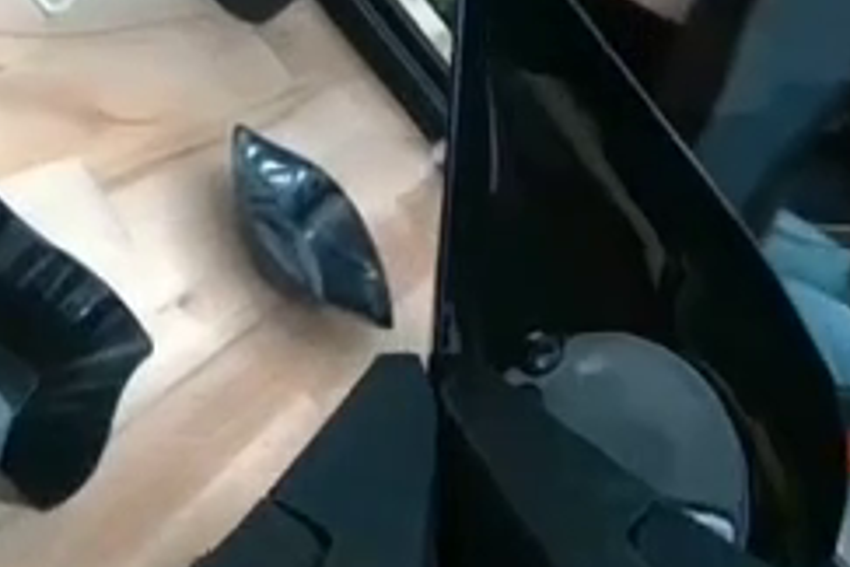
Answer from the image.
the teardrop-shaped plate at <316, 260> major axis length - 4.0 inches.
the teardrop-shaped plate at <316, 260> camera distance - 20.1 inches.
